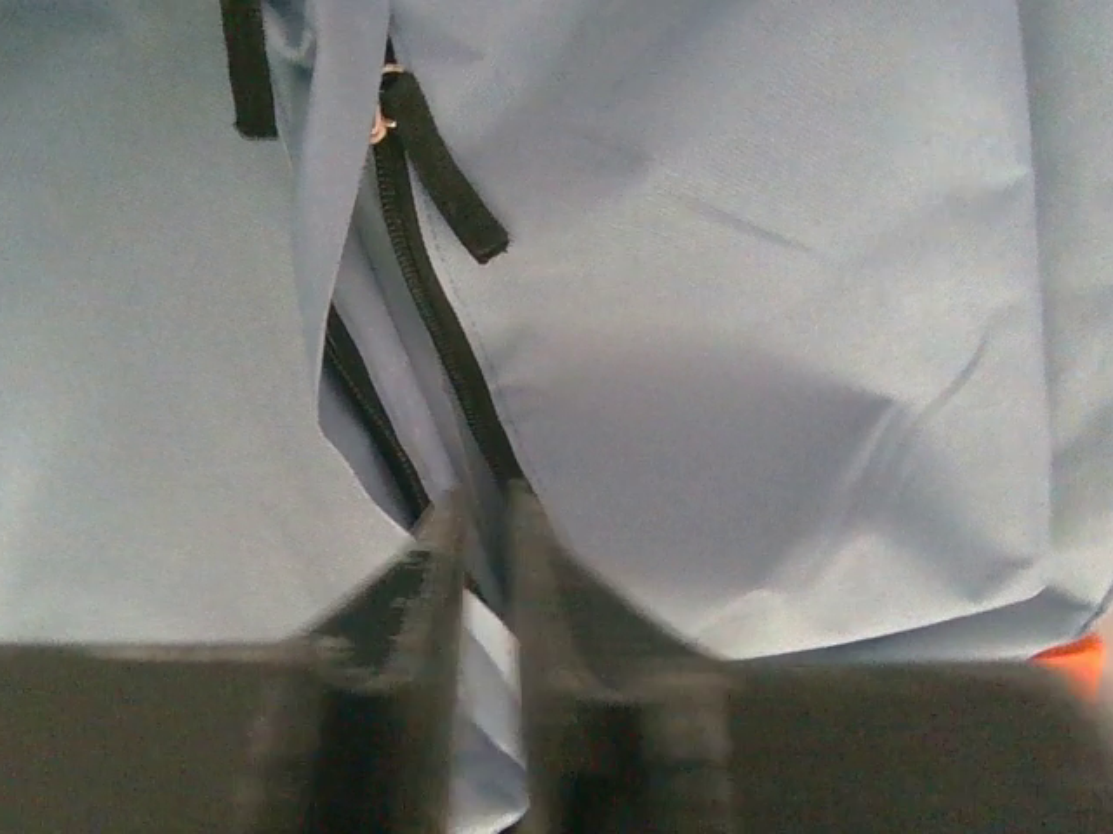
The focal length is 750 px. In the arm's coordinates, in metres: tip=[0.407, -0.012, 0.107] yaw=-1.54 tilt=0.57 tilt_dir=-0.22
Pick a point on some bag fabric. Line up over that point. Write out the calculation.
Bag fabric: at (840, 317)
Where the gripper would land: (456, 407)
Gap right in the picture: about 0.107 m
Gap up in the picture: about 0.023 m
Picture right, in the arm's axes = (cos(yaw), sin(yaw)) = (cos(-1.54), sin(-1.54)) = (0.031, -1.000)
Picture up, in the arm's axes = (-sin(yaw), cos(yaw)) = (1.000, 0.031)
Move = gap right * picture right + gap up * picture up = 0.107 * (0.031, -1.000) + 0.023 * (1.000, 0.031) = (0.026, -0.106) m
New position = tip + move = (0.407, -0.012) + (0.026, -0.106) = (0.433, -0.118) m
Distance to move = sqrt(0.026^2 + (-0.106)^2) = 0.109 m
Lined up before moving (within 0.02 m)? 0.109 >= 0.02, so no
